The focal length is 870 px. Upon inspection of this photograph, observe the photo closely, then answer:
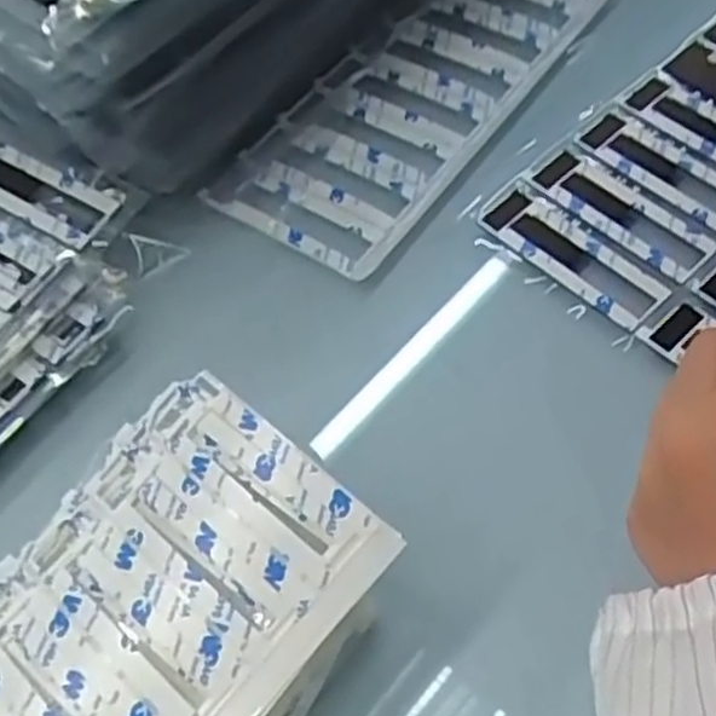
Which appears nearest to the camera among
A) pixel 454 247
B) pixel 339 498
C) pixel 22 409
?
pixel 339 498

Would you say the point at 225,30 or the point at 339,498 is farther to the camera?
the point at 225,30

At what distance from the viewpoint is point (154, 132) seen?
1.256ft

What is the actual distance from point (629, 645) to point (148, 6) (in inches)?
11.52

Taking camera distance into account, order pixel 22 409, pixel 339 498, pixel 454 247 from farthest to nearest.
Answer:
pixel 454 247, pixel 22 409, pixel 339 498

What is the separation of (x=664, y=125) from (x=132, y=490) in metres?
0.285

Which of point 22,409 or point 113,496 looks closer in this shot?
point 113,496

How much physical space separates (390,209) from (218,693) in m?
0.223

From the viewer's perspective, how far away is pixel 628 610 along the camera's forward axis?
0.230 metres

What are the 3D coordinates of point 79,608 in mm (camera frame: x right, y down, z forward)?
(-89, 80, 282)

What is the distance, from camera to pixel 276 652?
0.261m

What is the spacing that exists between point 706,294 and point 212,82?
0.230 metres

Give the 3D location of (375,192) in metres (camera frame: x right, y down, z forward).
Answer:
(0.008, -0.075, 0.402)

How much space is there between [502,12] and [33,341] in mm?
281

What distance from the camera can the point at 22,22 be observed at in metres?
0.363

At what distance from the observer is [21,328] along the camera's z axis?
0.362 meters

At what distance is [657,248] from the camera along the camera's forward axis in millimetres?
362

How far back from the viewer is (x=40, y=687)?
270mm

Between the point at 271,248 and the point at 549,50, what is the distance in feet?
0.575

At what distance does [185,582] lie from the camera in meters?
0.277

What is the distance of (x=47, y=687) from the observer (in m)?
0.270

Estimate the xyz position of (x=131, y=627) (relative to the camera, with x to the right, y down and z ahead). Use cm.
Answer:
(-7.1, 8.5, 27.6)
